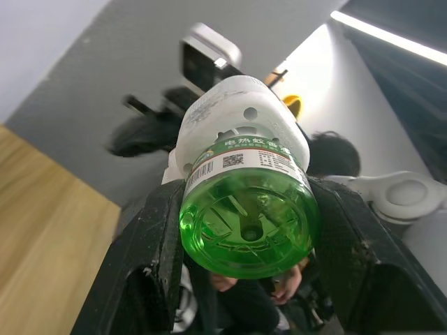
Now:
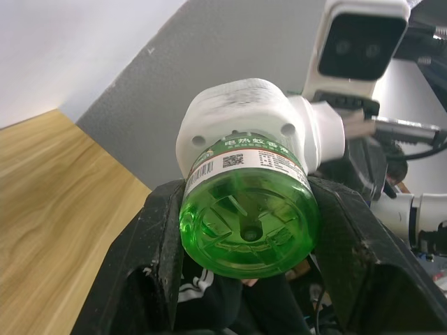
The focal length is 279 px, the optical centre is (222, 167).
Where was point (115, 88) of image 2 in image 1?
[49, 82]
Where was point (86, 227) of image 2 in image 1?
[16, 235]
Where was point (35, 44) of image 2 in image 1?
out of view
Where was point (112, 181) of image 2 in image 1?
[48, 184]
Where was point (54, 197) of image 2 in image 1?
out of view
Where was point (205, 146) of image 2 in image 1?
moved
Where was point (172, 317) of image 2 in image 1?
on the gripper
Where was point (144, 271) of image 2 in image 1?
on the gripper
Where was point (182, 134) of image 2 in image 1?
moved
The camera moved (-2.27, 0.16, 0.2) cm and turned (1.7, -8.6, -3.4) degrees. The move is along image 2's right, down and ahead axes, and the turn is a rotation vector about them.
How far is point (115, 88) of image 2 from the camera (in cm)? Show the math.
Same point in image 1: (49, 82)
Lens distortion: small
Corrected for the turn = (49, 82) rotated by (-1.7, 8.6, 3.4) degrees = (108, 89)
Disparity in x = 108 - 115 = -7 px, too small to triangulate
Depth ≈ 70.5 cm
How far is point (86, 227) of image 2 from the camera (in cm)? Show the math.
Same point in image 1: (16, 235)
Lens distortion: small
Corrected for the turn = (16, 235) rotated by (-1.7, 8.6, 3.4) degrees = (70, 227)
Disparity in x = 70 - 86 = -16 px
Pixels from centre = 70 - 222 = -152 px
Depth = (focal length × move right - pixels from centre × move ahead) / disparity = (279 × (-2.27) - (-152) × 0.2) / (-16) = (-633.33 - (-30.4)) / (-16) = -602.93 / (-16) = 37.7 cm
